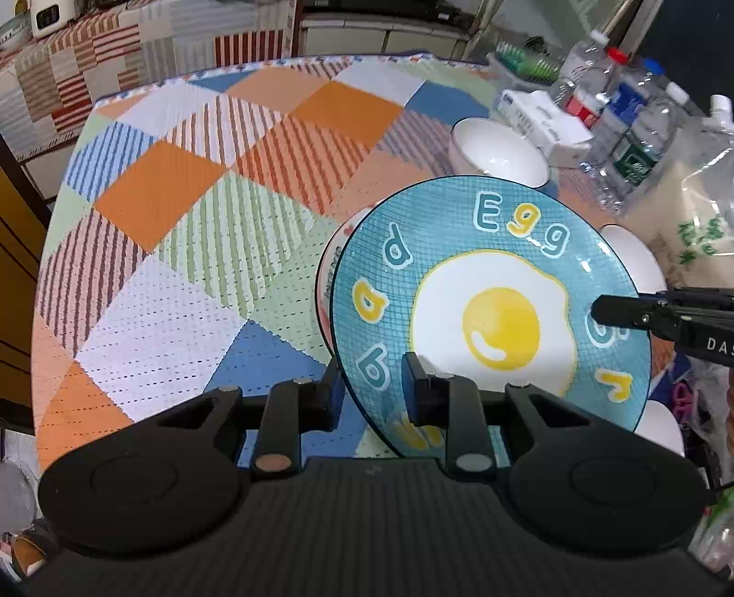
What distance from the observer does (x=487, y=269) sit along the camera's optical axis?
201mm

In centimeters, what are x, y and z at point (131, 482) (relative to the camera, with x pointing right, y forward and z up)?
(-4.5, 4.5, -3.7)

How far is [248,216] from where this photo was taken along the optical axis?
0.986 feet

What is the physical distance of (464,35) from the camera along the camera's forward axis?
1139mm

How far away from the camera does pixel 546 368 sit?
185mm

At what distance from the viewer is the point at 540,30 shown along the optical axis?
153.2 cm

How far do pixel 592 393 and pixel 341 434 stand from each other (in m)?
0.170

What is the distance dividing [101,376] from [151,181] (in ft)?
0.688

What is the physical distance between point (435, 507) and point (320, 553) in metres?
0.021

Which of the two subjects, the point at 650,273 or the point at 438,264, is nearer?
the point at 438,264

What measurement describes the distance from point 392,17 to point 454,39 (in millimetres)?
291

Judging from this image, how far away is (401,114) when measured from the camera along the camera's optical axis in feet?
1.405

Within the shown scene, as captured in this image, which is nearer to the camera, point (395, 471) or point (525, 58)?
point (395, 471)

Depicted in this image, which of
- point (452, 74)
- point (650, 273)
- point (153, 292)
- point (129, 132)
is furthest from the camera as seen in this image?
point (452, 74)

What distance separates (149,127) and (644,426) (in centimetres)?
64.8

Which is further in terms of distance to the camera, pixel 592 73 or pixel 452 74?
pixel 452 74

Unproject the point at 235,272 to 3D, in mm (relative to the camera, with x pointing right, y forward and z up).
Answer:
(-113, 271, 10)

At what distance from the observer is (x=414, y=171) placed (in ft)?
1.221

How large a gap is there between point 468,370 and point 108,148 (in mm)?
469

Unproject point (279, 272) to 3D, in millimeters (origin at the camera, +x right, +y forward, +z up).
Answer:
(-77, 281, 11)

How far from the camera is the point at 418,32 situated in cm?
110.3

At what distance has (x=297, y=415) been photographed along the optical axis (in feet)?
0.262

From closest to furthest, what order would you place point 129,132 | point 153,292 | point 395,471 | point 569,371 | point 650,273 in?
point 395,471 → point 569,371 → point 153,292 → point 650,273 → point 129,132
